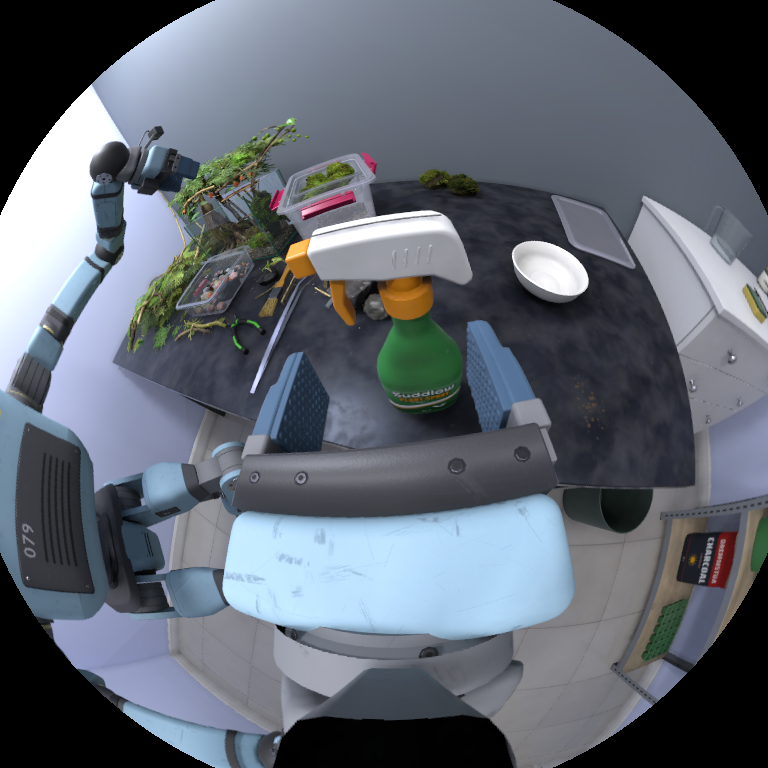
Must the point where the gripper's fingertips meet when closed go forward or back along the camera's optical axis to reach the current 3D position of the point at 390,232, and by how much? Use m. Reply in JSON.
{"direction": "back", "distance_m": 0.028}

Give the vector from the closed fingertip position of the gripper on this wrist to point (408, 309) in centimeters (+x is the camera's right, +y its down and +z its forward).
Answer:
(1.1, -3.4, 1.4)

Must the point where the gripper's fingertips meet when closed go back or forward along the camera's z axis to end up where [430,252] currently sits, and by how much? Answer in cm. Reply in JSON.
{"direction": "back", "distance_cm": 1.9}

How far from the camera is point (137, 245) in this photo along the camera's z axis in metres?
0.627

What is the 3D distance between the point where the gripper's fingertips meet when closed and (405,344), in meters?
0.056

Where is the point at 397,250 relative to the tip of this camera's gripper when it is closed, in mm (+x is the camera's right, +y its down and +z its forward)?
(3, -54, -20)

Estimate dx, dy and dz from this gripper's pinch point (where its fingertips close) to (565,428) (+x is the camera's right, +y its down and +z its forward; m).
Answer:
(0.215, 0.064, 0.116)

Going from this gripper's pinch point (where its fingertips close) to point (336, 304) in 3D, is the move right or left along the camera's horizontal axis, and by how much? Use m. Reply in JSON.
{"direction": "left", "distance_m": 0.033}

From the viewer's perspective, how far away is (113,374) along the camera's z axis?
0.658 m

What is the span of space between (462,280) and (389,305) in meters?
0.046

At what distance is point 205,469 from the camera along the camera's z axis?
58.6cm

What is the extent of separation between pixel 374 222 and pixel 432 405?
19.8 cm

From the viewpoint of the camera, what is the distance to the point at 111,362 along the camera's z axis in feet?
2.105

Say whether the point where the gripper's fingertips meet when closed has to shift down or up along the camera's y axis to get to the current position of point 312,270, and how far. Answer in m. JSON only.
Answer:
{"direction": "up", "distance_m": 0.050}

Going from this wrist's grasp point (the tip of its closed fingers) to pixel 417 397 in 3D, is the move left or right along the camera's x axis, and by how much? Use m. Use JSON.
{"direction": "right", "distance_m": 0.029}

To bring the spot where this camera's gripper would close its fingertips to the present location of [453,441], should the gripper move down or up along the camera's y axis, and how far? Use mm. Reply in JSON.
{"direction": "down", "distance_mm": 26}

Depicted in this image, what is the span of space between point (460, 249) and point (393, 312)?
5.7 cm

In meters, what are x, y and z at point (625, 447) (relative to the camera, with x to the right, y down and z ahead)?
(0.311, 0.082, 0.212)

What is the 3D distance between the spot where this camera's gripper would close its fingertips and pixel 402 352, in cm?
6.1

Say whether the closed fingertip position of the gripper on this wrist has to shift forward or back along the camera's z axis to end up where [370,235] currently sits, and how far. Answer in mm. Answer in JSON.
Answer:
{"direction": "back", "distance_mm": 27}
